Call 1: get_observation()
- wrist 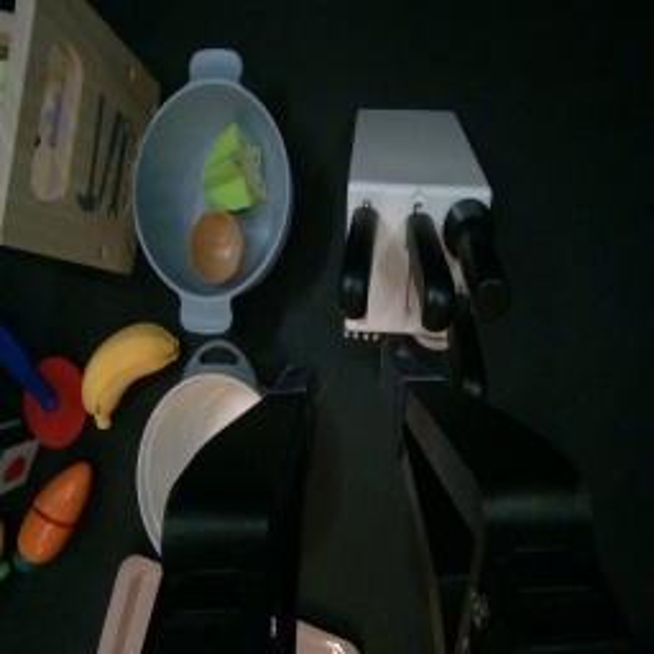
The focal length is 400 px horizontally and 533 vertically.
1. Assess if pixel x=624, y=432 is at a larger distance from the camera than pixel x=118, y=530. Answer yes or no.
No.
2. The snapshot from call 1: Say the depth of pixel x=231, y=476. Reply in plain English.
Maybe 77 mm.
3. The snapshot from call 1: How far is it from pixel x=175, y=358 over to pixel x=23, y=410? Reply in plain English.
Roughly 160 mm.
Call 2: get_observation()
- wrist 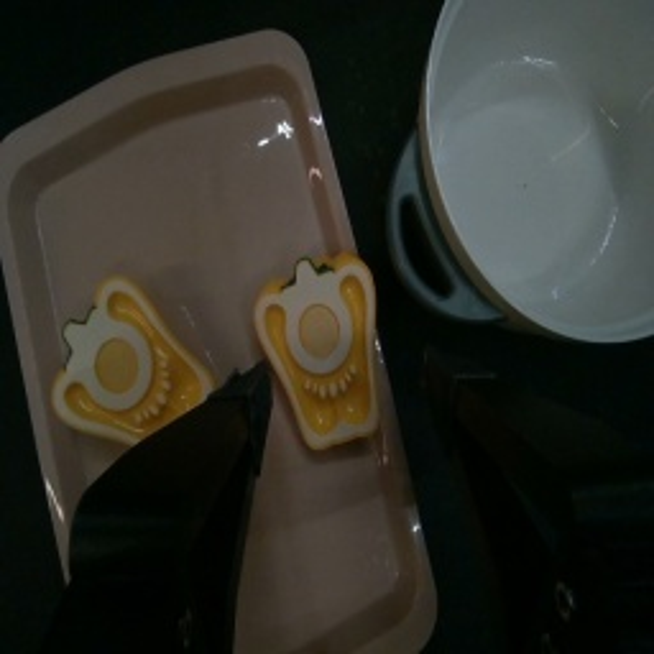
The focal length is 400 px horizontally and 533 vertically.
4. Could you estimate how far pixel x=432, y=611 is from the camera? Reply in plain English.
Maybe 165 mm.
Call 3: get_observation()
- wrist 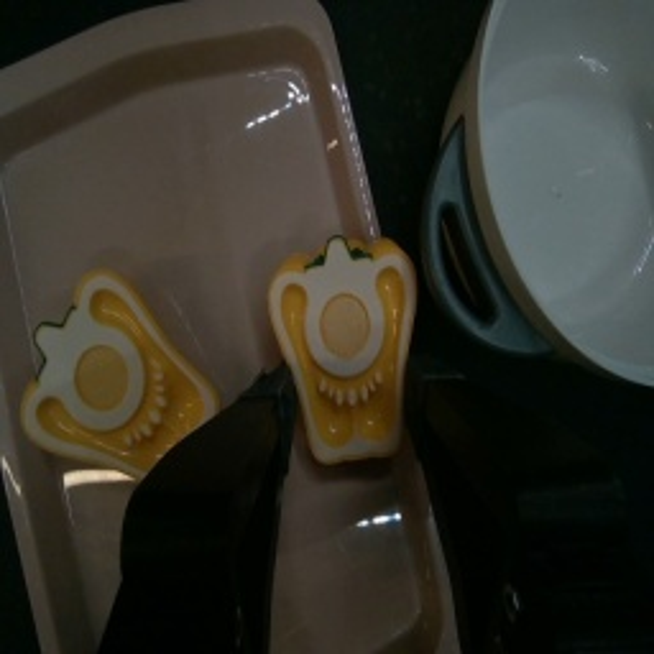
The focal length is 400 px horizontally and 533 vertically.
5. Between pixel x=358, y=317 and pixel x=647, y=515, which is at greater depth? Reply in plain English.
My answer is pixel x=647, y=515.
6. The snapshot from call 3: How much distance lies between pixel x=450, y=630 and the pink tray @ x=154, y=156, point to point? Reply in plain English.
That's roughly 176 mm.
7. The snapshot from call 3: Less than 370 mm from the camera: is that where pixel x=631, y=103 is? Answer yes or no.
Yes.
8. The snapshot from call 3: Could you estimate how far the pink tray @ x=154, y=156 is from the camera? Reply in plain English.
I'd say 156 mm.
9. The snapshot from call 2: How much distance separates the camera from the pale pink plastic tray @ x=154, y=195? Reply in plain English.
That's 183 mm.
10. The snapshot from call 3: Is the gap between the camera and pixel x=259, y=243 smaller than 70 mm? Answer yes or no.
No.
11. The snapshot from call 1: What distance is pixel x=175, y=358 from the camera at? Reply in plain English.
About 329 mm from the camera.
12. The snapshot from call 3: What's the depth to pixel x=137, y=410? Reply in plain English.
About 124 mm from the camera.
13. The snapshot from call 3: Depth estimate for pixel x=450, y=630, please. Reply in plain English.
148 mm or so.
